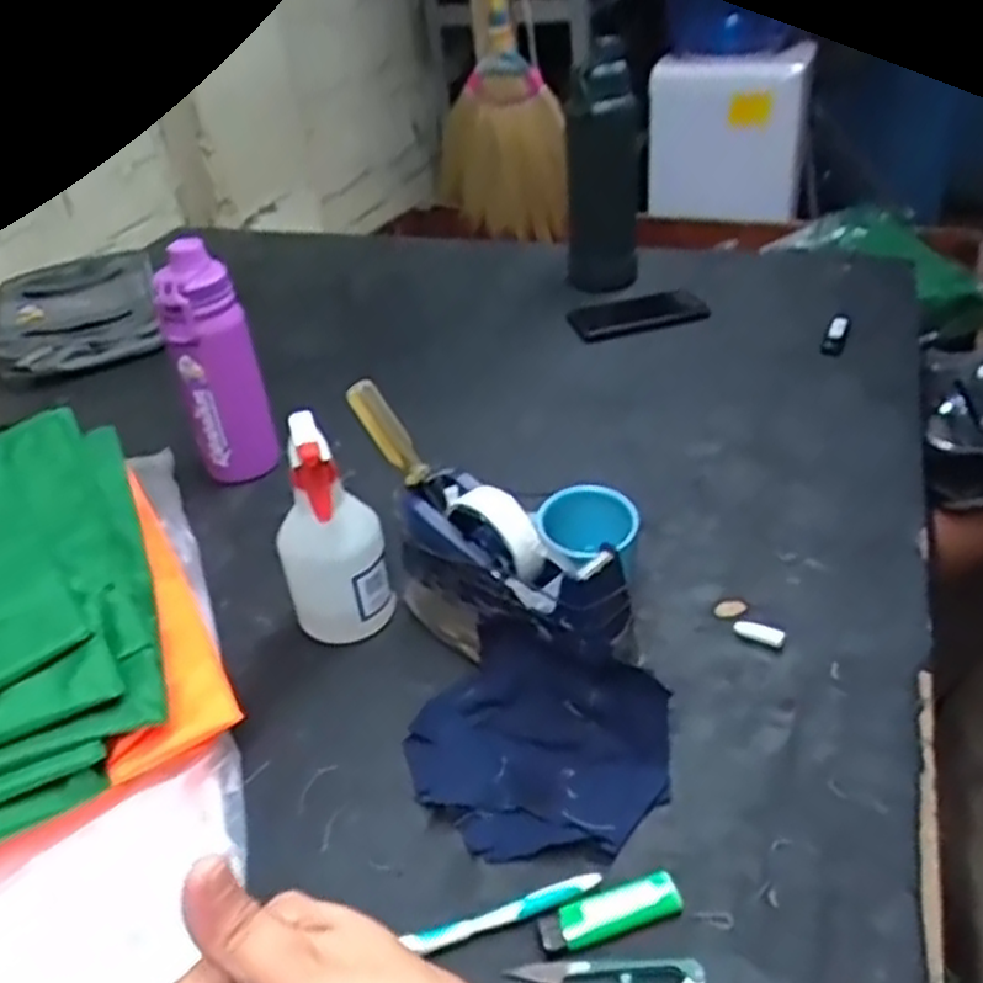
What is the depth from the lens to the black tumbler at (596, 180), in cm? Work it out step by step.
Edge pixels: (601, 38), (601, 293)
Real size across the line of sight ≈ 32.4 cm
Apparent size = 293 - 38 = 255 px
Focal length ≈ 900 px
Distance = focal length × real size / apparent size = 900 × 32.4 / 255 = 114.4 cm
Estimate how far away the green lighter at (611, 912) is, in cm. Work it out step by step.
Edge pixels: (539, 938), (678, 888)
Real size across the line of sight ≈ 8.2 cm
Apparent size = √((678 - 539)² + (938 - 888)²) = 148 px
Distance = focal length × real size / apparent size = 900 × 8.2 / 148 = 49.9 cm
